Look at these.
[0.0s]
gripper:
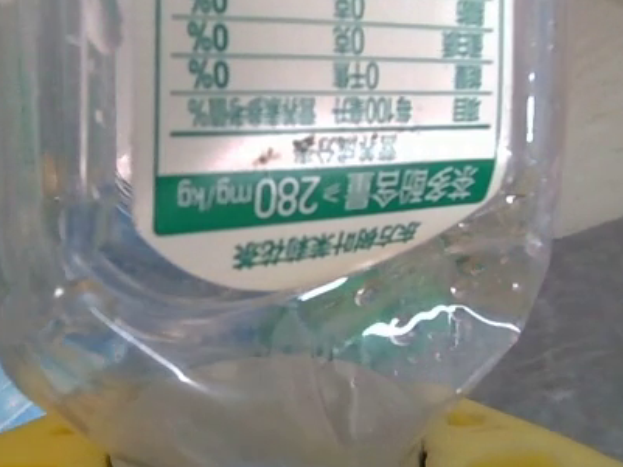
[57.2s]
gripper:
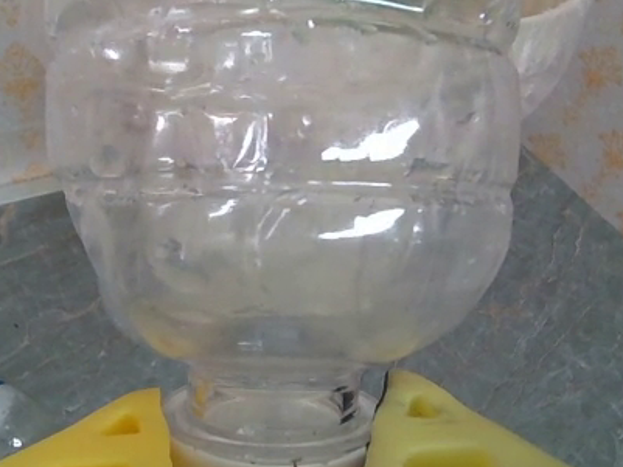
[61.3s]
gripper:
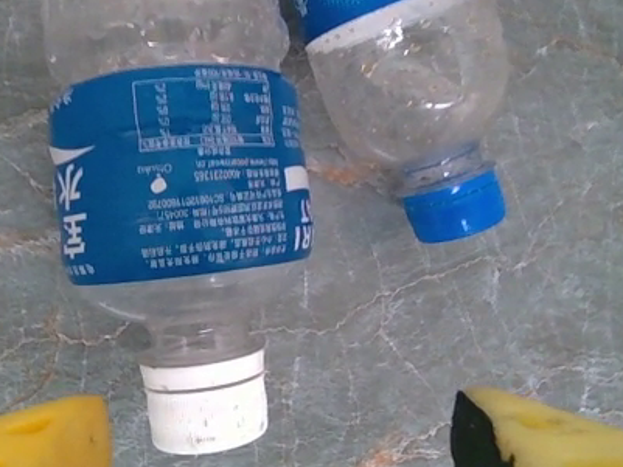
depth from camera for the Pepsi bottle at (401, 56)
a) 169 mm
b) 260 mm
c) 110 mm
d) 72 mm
a
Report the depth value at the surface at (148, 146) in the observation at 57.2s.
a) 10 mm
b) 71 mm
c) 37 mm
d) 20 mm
b
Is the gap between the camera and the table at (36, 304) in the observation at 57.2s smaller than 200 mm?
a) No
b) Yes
a
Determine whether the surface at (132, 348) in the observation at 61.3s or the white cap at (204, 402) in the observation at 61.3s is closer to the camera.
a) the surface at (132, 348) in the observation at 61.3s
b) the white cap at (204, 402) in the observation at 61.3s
b
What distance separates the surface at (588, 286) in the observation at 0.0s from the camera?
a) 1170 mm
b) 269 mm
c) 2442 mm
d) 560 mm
d
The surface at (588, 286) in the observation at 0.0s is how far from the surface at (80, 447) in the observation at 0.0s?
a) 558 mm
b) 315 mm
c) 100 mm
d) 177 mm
a
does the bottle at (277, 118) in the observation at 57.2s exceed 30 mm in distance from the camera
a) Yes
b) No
a
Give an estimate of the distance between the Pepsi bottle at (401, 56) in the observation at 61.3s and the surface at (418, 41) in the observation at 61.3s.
6 mm
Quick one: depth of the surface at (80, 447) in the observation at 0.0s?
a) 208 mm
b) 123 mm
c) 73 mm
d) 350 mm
c
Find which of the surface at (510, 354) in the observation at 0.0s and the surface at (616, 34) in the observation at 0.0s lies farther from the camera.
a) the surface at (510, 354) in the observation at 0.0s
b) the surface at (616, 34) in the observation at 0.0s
a
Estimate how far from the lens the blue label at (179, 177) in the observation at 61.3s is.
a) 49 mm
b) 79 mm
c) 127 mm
c
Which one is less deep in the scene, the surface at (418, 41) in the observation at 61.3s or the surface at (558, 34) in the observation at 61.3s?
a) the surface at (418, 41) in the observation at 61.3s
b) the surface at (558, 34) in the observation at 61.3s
a
